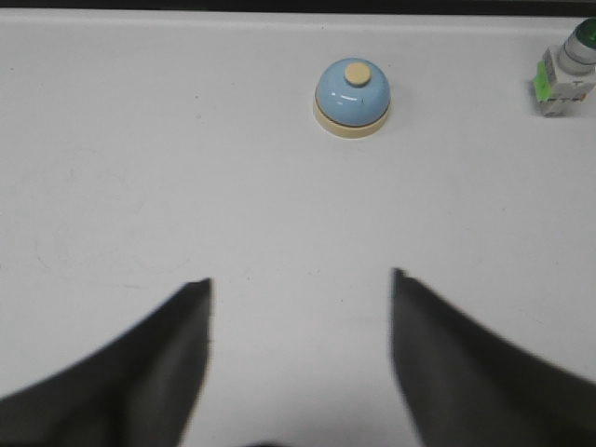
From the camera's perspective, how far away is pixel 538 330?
1.029 ft

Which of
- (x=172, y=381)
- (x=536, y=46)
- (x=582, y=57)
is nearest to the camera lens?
(x=172, y=381)

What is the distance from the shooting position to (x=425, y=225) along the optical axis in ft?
1.13

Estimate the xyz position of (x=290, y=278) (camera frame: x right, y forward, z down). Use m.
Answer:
(-0.006, 0.326, 0.054)

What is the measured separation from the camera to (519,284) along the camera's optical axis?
32.7cm

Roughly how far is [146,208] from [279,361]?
150 millimetres

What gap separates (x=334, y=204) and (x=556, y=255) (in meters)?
0.17

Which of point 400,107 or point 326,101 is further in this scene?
point 400,107

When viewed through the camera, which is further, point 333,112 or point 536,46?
point 536,46

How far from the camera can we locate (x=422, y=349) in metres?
0.10

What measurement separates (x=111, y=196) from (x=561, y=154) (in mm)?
356

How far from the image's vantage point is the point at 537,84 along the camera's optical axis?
37.5 cm

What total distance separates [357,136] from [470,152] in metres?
0.09

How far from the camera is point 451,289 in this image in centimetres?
32.5

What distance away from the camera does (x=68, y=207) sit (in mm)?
345

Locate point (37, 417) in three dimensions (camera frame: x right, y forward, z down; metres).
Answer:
(-0.035, 0.062, 0.029)

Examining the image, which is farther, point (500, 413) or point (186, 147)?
point (186, 147)

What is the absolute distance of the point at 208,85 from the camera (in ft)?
1.29

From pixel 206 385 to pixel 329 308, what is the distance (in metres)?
0.09

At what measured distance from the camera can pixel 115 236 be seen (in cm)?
33.6

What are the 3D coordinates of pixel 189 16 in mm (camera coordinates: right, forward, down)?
(-101, 423, -172)

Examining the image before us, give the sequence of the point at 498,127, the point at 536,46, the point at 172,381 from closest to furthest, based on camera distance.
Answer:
the point at 172,381 < the point at 498,127 < the point at 536,46
